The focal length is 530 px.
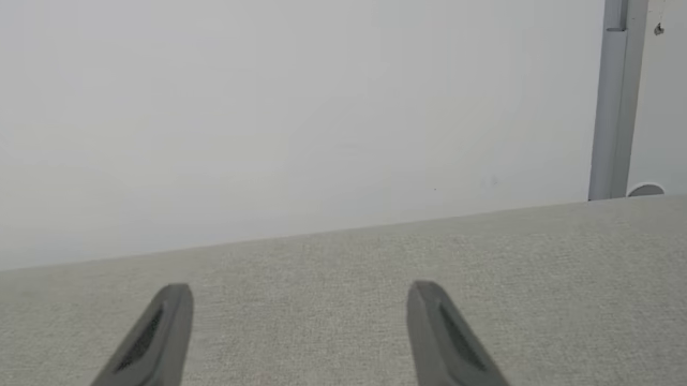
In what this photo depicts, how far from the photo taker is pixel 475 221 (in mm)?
434

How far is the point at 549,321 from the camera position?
31.8cm

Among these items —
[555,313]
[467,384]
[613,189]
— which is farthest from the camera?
[613,189]

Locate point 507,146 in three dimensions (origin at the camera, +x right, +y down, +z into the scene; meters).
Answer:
(0.177, -0.050, 0.599)

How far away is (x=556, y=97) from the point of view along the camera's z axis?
0.580m

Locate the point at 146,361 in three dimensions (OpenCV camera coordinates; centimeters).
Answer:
(-3.2, 2.7, 8.2)

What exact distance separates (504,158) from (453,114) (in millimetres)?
79

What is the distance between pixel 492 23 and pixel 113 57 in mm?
381

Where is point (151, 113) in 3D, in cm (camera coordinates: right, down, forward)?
(-20.4, -8.5, 55.1)

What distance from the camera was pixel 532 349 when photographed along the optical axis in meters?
0.299

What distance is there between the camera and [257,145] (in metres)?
0.576

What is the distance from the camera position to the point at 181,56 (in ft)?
1.733

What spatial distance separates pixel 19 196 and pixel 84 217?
3.00 inches

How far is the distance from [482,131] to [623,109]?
0.513 feet

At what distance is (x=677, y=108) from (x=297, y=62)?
427mm

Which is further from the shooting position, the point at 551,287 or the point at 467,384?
the point at 551,287

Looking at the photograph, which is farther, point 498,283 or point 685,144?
point 685,144

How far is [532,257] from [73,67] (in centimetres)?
46.5

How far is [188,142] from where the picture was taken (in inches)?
22.33

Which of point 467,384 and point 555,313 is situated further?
point 555,313

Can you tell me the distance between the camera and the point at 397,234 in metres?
0.429

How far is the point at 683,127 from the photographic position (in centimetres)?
63.6

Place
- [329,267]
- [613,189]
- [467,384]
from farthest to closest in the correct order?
[613,189], [329,267], [467,384]
